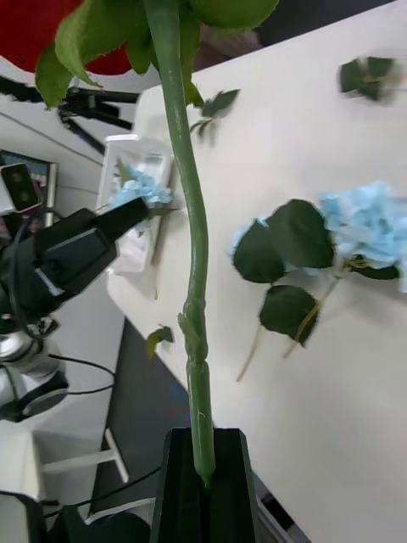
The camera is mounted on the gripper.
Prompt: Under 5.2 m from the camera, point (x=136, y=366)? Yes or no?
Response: Yes

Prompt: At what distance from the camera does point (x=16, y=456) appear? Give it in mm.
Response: 2806

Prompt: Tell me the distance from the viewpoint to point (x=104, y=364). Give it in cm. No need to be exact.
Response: 306

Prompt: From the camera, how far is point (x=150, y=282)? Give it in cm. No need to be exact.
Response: 97

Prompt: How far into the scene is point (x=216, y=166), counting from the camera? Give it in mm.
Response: 728

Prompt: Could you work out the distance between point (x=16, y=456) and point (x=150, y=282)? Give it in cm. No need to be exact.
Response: 278

